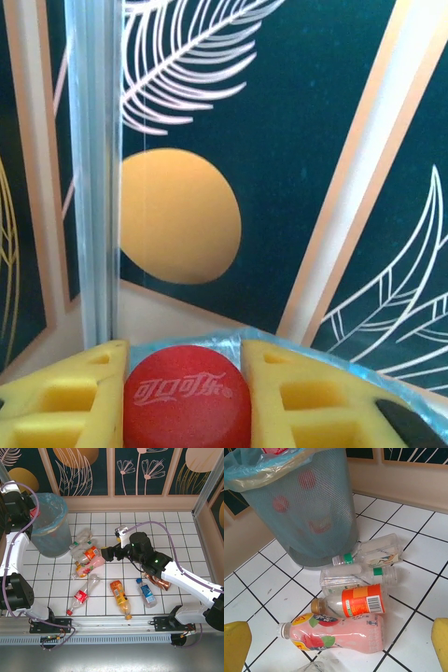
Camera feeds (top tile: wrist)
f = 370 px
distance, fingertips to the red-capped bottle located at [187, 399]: 0.027 metres
